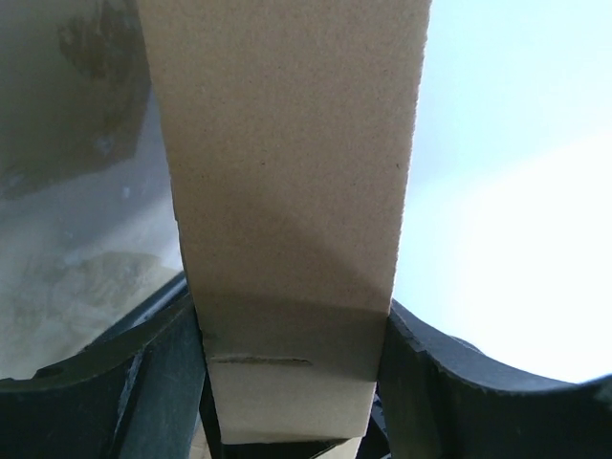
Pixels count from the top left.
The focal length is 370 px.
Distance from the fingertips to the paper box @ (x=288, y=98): 3.3 inches.
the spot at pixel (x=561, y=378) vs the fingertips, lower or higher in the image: Lower.
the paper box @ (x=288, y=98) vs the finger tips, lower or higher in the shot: Higher.
